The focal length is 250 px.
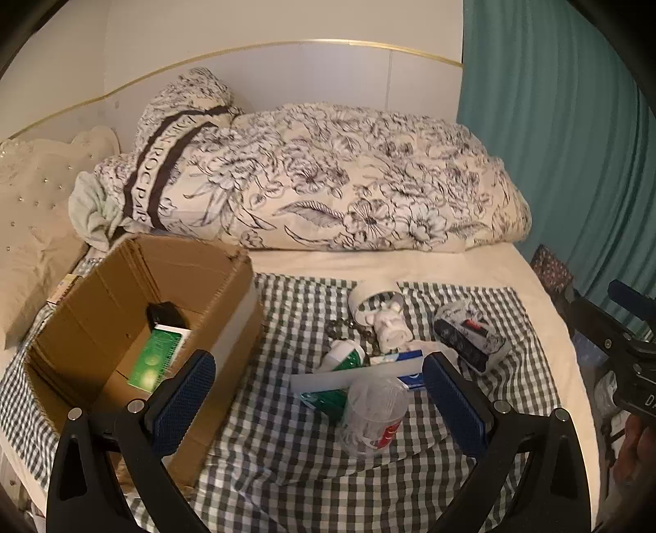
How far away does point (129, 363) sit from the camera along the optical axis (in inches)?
11.77

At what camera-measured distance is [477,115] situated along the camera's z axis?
83.2 cm

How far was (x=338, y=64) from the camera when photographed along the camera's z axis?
0.79 metres

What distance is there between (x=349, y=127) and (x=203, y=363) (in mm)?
681

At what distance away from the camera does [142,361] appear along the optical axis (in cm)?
22.6

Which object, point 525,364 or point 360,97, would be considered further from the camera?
point 360,97

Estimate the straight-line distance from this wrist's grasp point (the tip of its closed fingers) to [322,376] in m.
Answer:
0.15

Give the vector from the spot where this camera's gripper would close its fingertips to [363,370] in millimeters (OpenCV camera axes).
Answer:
(52, 67, 145)

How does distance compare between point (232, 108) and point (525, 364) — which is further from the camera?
point (232, 108)

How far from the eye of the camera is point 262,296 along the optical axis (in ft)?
1.38

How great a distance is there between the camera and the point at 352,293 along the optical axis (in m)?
0.36

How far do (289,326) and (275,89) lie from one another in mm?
1083

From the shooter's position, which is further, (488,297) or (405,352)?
(488,297)

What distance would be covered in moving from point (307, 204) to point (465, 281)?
353 mm

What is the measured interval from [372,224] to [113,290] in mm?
469

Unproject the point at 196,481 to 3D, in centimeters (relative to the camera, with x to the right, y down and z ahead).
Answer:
(-13.6, 22.3, 19.1)

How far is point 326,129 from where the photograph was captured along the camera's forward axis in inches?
22.85

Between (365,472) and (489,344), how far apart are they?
23.6 centimetres

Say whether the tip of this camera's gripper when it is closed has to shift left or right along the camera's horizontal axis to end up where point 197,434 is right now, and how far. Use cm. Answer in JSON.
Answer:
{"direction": "left", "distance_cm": 11.4}

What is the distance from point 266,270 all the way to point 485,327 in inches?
15.48

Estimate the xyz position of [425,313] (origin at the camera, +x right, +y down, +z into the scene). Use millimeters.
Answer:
(173, 52, 378)

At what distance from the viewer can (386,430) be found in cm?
19.9

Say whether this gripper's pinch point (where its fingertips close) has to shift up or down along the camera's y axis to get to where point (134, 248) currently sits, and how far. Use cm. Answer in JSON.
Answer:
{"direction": "up", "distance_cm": 8.5}

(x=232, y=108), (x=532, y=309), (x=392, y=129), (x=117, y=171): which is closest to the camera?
(x=532, y=309)

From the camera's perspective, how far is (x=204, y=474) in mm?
206

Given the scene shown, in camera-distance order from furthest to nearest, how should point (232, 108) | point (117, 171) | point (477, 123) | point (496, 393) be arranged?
point (477, 123) → point (232, 108) → point (117, 171) → point (496, 393)

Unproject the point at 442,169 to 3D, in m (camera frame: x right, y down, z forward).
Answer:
(0.297, -0.266, 0.508)
